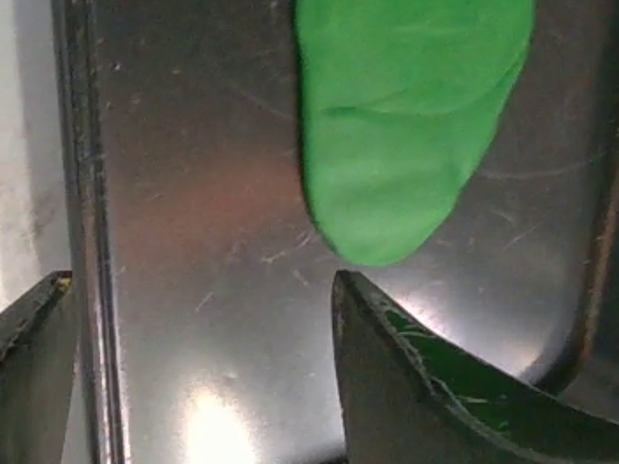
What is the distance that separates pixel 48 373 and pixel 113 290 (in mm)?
98

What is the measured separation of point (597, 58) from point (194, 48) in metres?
0.16

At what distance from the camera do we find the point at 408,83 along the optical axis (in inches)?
9.31

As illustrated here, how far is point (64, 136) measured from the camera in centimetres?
18.5

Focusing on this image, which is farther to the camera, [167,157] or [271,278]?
[271,278]

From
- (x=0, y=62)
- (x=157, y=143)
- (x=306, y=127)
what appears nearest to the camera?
(x=0, y=62)

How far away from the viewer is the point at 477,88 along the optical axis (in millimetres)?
253

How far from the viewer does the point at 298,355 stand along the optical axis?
25.9 centimetres

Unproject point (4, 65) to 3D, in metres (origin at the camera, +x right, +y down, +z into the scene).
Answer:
(-0.074, -0.040, 0.174)

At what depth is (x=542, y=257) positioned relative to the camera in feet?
1.01

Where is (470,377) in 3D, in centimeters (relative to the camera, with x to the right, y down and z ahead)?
(1.9, 1.8, 9.7)

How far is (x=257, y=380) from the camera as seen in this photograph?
0.833ft

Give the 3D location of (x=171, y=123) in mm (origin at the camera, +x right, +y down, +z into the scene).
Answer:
(-38, -30, 203)

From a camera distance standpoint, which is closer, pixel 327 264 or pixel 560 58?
pixel 327 264

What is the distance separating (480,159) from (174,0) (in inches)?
5.03

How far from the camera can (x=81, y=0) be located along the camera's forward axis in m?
0.18

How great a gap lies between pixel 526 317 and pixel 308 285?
11.1 cm

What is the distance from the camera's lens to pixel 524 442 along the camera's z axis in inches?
2.81

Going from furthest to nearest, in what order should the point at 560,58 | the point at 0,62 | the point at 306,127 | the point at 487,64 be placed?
the point at 560,58 > the point at 487,64 > the point at 306,127 > the point at 0,62

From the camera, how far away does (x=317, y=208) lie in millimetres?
238

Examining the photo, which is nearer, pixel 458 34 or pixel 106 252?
pixel 106 252

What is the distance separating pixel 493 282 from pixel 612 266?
0.195 ft

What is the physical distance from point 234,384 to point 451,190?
9.8cm
